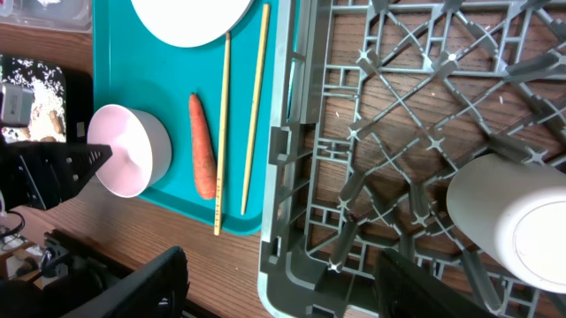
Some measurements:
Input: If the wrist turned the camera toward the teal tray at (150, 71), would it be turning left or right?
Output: left
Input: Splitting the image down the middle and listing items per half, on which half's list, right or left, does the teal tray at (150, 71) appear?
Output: left
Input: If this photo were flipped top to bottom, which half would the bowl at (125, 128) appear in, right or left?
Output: left
